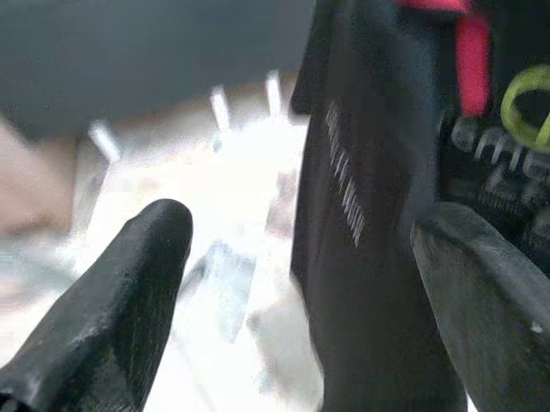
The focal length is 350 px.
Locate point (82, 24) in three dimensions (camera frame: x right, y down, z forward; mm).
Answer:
(-445, -425, 792)

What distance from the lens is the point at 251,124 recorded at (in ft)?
3.82

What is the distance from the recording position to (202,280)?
848 mm

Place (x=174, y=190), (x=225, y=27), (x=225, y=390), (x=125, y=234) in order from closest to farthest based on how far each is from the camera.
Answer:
(x=125, y=234)
(x=225, y=390)
(x=225, y=27)
(x=174, y=190)

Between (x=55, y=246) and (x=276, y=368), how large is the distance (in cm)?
70.5

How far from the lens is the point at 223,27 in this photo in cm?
84.5

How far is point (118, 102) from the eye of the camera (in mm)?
906

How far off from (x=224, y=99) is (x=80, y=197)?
55.1cm

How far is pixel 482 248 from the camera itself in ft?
0.24

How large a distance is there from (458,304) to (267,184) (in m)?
0.93

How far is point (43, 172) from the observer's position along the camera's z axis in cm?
92.8

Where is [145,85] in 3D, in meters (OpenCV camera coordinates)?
(-0.338, -0.320, 0.895)

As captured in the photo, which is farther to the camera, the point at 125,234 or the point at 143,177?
the point at 143,177

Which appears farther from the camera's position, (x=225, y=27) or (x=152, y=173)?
(x=152, y=173)

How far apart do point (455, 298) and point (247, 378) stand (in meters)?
0.72

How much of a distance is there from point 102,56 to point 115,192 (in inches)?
15.80

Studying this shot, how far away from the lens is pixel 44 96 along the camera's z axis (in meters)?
0.84

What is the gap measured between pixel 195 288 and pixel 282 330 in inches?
9.28

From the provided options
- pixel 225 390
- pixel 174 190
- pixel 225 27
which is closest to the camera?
pixel 225 390

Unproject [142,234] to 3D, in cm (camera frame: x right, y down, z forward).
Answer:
(-2.9, 0.6, 7.6)

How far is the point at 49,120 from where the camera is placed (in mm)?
886

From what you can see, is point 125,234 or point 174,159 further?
point 174,159

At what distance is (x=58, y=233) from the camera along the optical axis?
3.259 ft
